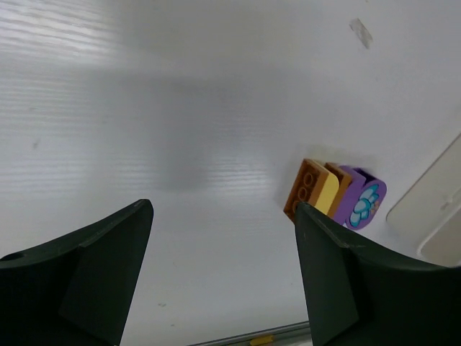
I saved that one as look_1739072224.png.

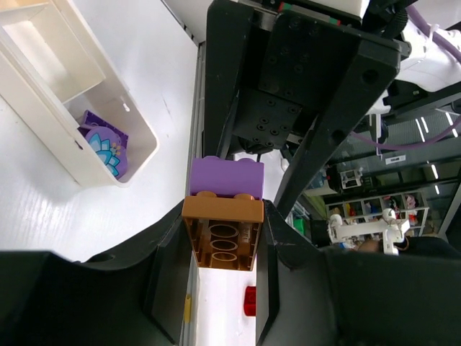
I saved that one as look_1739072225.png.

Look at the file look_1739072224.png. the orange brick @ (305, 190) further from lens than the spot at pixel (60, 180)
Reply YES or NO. YES
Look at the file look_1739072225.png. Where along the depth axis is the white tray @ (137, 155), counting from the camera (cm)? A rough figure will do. 35 centimetres
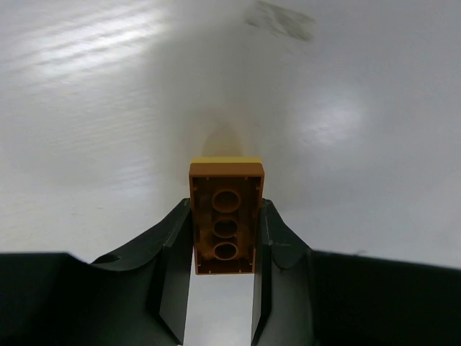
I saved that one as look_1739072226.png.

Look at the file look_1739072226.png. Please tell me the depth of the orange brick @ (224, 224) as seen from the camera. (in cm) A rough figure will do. 11 centimetres
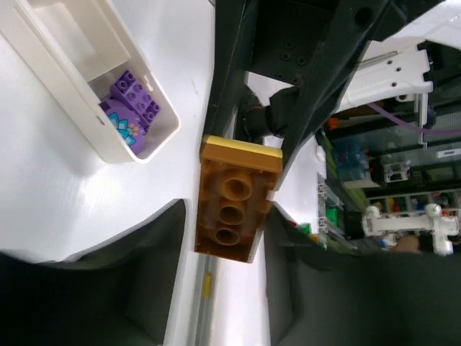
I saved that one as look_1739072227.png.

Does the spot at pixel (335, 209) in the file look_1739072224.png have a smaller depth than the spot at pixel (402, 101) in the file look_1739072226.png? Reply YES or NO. NO
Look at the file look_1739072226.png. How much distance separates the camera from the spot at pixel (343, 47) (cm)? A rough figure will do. 13 centimetres
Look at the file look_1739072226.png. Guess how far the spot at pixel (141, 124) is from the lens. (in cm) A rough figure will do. 14 centimetres
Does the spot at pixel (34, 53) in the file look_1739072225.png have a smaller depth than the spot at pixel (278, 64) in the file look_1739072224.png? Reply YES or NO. NO
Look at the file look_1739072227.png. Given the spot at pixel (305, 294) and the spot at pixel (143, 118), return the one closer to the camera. The spot at pixel (305, 294)
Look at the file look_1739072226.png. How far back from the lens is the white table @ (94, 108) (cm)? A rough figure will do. 13 centimetres
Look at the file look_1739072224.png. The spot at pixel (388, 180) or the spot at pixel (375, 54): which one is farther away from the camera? The spot at pixel (388, 180)
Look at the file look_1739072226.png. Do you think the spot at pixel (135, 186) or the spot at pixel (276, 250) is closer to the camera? The spot at pixel (276, 250)
